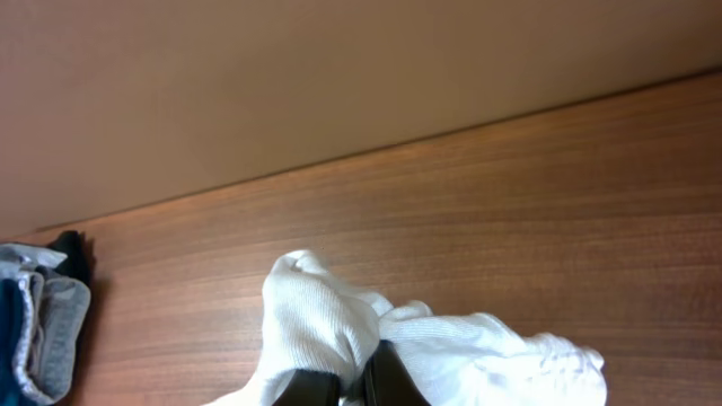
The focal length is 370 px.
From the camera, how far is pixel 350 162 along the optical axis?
47.4 centimetres

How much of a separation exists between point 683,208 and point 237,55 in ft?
1.346

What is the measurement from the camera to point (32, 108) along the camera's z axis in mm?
361

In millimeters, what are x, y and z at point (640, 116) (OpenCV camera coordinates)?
(279, -84, 357)

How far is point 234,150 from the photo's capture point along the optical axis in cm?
45.2

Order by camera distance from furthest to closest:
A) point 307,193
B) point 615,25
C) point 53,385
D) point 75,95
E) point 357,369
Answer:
point 53,385 → point 307,193 → point 75,95 → point 615,25 → point 357,369

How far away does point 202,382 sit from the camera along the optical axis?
0.455 m

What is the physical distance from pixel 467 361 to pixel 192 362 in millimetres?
454

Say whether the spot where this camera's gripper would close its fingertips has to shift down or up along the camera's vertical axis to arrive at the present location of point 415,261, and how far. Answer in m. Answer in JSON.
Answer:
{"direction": "down", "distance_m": 0.029}

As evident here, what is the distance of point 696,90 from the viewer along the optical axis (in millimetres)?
346

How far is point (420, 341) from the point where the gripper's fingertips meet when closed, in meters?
0.039

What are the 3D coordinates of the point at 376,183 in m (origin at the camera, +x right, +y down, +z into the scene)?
(0.023, -0.023, 0.450)

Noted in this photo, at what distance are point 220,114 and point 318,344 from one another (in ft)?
1.178

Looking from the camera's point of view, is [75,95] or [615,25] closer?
[615,25]

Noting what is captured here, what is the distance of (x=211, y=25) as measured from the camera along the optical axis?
0.906ft

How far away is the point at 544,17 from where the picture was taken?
280 mm

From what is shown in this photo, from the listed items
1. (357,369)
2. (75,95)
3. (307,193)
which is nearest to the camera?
(357,369)

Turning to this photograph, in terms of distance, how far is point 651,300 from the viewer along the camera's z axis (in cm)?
30.8

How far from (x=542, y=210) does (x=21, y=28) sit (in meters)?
0.468

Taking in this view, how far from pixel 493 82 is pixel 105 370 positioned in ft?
2.091

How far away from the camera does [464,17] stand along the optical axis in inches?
10.93

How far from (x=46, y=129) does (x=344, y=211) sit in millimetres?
341

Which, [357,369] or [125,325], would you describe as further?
[125,325]

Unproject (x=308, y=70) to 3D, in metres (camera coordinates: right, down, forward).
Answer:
(-0.044, -0.118, 0.327)

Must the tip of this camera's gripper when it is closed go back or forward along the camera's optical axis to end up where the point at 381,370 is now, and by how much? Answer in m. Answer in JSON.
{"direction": "back", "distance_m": 0.030}

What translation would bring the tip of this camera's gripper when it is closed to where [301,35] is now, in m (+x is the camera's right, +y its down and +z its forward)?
(-0.044, -0.167, 0.195)
